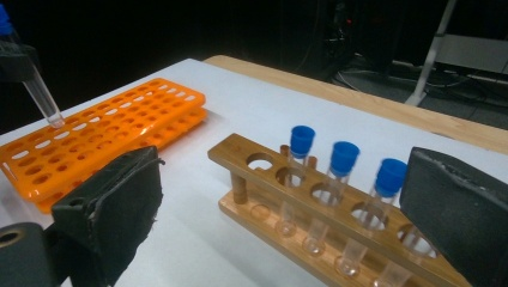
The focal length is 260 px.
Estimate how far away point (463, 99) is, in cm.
156.7
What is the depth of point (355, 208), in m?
0.178
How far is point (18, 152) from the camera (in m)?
0.307
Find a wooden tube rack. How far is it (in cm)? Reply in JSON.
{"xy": [249, 203], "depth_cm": 26.8}
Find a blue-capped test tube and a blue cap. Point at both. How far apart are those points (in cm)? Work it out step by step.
Blue-capped test tube: at (346, 151), depth ≈ 16.0 cm
Blue cap: at (302, 133), depth ≈ 17.9 cm
Offset across the image ≈ 2.6 cm
Depth offset = 17.9 − 16.0 = 1.9 cm
Distance = √(offset across the image² + depth offset²) = √(2.6² + 1.9²) = 3.2 cm
